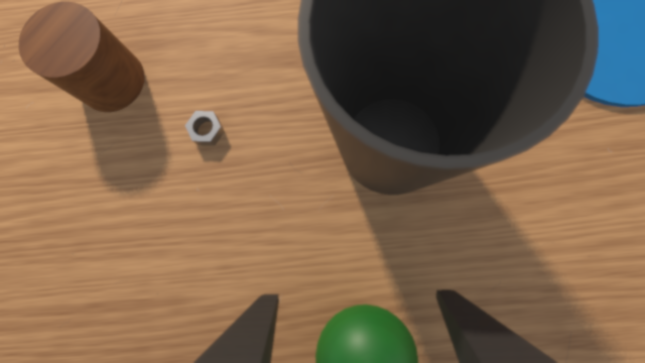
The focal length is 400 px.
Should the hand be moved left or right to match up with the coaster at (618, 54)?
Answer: right
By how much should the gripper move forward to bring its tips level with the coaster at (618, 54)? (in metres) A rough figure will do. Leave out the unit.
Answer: 0.09
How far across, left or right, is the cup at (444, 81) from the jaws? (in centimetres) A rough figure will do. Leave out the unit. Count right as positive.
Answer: 4
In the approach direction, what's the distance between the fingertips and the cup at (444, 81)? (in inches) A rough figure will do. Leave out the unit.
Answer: 2
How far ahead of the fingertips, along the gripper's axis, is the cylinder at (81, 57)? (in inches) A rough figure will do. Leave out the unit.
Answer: 2
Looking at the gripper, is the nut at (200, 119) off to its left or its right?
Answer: left
